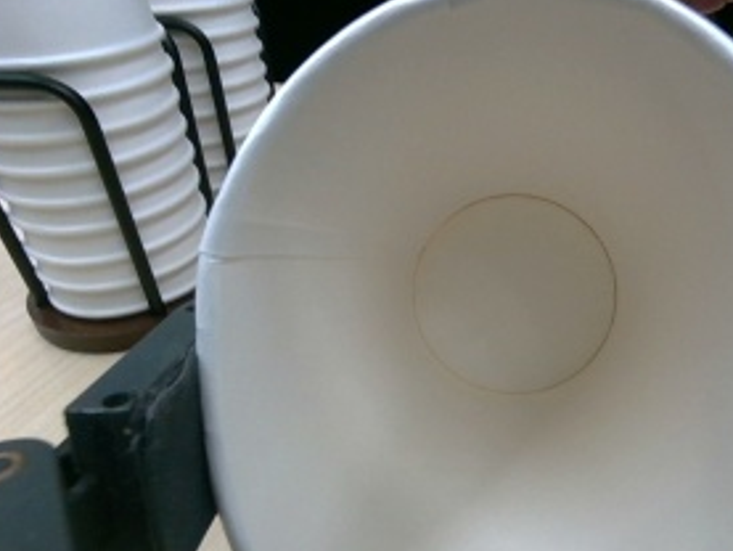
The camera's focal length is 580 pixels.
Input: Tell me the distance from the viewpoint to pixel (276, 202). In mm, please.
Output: 86 mm from the camera.
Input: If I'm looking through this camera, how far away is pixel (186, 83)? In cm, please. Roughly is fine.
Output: It's 29 cm away.
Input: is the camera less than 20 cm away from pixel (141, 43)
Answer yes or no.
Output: No.
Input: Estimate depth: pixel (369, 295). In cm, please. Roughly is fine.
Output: It's roughly 12 cm from the lens.
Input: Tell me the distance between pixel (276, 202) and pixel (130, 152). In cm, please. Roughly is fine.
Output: roughly 19 cm
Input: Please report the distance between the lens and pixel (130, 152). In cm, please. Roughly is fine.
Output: Maybe 25 cm.
